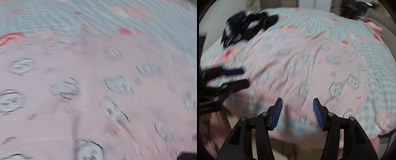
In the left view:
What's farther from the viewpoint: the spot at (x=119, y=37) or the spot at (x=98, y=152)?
The spot at (x=119, y=37).

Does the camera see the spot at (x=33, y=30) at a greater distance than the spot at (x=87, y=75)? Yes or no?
Yes.

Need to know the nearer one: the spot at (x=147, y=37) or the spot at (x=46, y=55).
The spot at (x=46, y=55).

